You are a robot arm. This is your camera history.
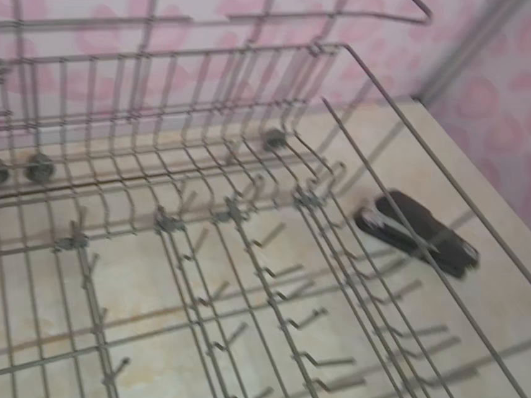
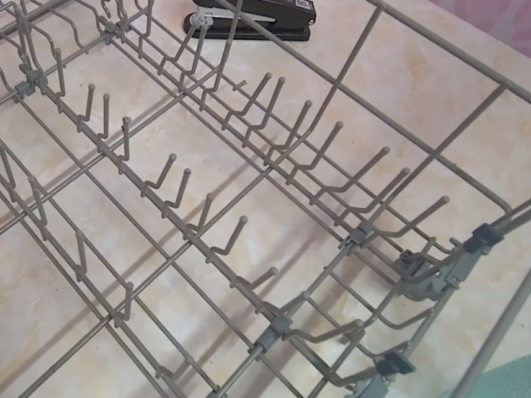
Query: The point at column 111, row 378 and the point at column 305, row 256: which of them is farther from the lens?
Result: The point at column 305, row 256.
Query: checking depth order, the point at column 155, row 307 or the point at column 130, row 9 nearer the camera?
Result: The point at column 155, row 307.
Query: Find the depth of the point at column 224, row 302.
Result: 34.8 centimeters.
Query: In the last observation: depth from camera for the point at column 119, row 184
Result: 36.9 centimeters.
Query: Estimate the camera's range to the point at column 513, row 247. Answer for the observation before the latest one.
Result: 73.0 centimeters.
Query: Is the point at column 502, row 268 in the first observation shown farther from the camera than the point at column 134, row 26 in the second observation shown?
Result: Yep.
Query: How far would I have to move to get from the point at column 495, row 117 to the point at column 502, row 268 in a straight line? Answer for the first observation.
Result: 27.6 centimeters.
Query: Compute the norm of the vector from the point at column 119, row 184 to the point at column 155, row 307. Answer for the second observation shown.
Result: 11.4 centimeters.
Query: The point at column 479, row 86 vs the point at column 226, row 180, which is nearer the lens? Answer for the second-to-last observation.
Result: The point at column 226, row 180.
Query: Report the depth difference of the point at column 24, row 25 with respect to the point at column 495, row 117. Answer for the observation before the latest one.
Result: -44.8 centimeters.
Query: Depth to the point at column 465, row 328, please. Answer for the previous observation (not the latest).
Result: 59.9 centimeters.
